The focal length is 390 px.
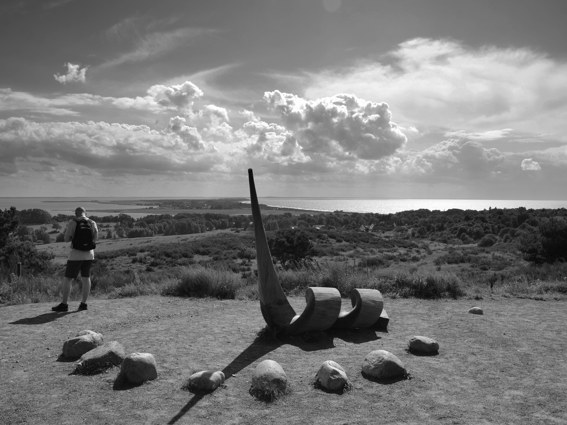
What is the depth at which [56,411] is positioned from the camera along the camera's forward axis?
3643mm

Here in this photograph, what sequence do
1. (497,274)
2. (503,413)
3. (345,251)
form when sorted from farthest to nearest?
(345,251), (497,274), (503,413)

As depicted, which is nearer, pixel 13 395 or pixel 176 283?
pixel 13 395

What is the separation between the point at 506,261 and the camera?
29.7 meters

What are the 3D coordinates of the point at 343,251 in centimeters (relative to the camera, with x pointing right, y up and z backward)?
(610, -397, -3980)

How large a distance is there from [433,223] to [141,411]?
70.7m

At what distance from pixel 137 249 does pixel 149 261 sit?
7796 mm

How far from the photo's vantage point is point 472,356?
5.36m

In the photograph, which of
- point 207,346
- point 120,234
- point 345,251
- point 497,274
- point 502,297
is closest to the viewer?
point 207,346

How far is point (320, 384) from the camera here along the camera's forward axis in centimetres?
431

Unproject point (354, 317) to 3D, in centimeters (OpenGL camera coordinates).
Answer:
(117, -174, -646)

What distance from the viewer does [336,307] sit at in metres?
6.06

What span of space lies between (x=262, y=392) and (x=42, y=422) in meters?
2.04

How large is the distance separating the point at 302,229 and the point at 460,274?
3178 cm

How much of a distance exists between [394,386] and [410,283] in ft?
21.4

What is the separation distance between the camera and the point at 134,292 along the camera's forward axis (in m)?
9.80

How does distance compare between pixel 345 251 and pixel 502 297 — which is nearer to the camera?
pixel 502 297

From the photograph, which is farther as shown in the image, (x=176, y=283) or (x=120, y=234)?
(x=120, y=234)

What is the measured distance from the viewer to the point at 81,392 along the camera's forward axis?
159 inches

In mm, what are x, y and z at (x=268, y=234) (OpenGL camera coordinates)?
(-1432, -2130, -37577)

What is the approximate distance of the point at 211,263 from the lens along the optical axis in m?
31.1

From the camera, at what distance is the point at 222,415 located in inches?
145

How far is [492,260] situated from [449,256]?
4.04 meters
